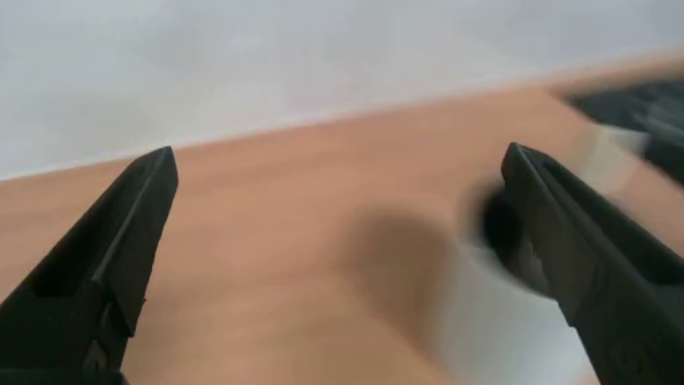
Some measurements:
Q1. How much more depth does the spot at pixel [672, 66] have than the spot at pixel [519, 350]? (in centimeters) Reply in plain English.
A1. Measured from the camera, the spot at pixel [672, 66] sits behind the spot at pixel [519, 350] by 64.8 centimeters.

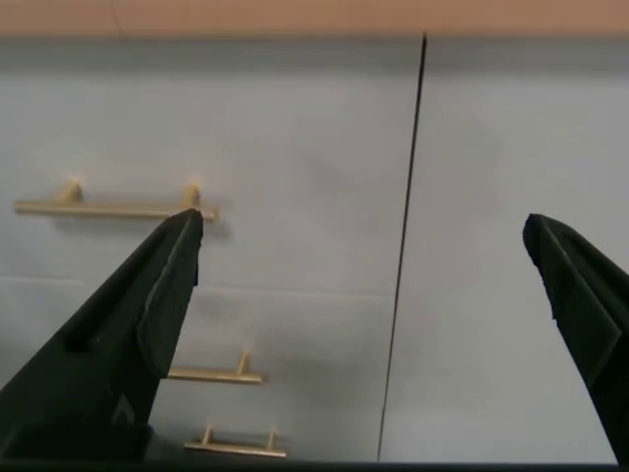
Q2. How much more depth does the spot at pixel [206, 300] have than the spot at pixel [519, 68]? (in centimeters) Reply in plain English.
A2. Measured from the camera, the spot at pixel [206, 300] sits behind the spot at pixel [519, 68] by 19.7 centimeters.

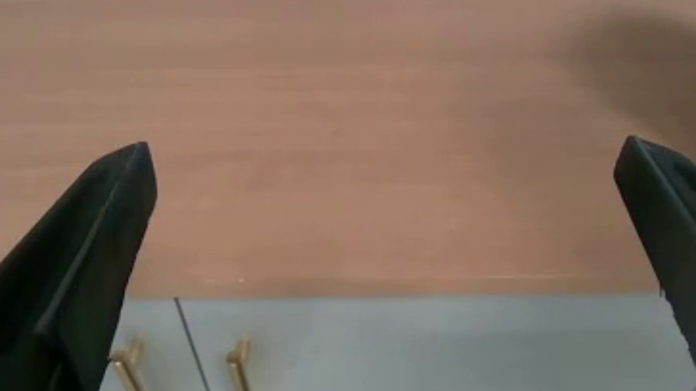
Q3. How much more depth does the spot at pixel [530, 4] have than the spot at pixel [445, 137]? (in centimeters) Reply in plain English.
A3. Measured from the camera, the spot at pixel [530, 4] sits behind the spot at pixel [445, 137] by 16.4 centimeters.

